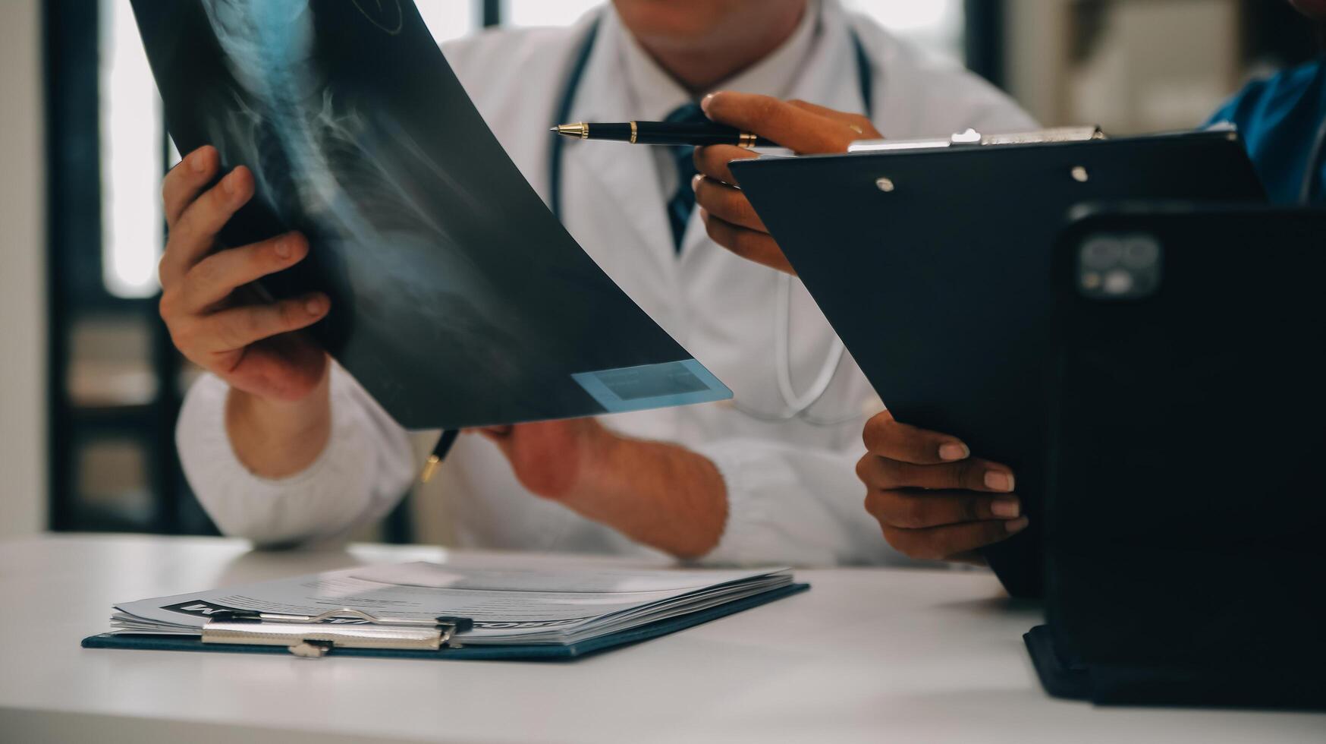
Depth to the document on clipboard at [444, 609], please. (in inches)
26.6 inches

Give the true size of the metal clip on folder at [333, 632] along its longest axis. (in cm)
11.1 centimeters

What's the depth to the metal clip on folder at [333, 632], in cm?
63.0 centimeters

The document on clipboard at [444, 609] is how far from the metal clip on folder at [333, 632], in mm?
60 millimeters

